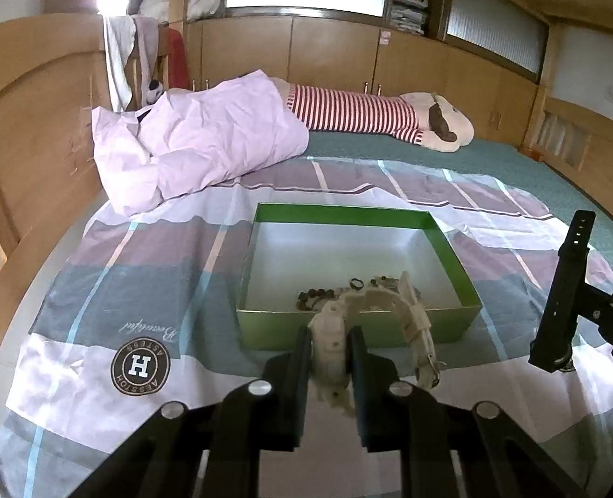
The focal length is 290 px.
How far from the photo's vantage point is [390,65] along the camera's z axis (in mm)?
1069

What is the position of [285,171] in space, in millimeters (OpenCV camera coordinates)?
(-52, -187, 682)

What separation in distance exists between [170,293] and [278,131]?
48.5 cm

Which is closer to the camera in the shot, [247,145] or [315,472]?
[315,472]

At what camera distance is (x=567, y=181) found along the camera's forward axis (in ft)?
3.35

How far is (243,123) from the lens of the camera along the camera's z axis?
63.2cm

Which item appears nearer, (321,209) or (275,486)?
(275,486)

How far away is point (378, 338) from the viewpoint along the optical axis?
0.30 metres

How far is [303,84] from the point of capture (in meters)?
1.11

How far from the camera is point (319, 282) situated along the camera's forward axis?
399 millimetres

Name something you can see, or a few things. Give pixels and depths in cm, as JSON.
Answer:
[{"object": "patterned sheet", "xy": [150, 300], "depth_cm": 35.2}, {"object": "pink duvet", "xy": [197, 142], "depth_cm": 56.8}, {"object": "cream watch", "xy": [330, 347], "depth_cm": 10.3}]

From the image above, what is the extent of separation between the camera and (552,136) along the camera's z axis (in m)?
1.10

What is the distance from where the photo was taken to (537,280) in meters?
0.42

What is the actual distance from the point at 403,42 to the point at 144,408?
147.3 cm

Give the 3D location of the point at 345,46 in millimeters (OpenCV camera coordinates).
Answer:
(149, -879, 1011)

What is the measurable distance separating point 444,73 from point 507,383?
4.533 feet

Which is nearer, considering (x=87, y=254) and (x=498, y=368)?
(x=498, y=368)

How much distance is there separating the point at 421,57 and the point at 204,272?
1.32m
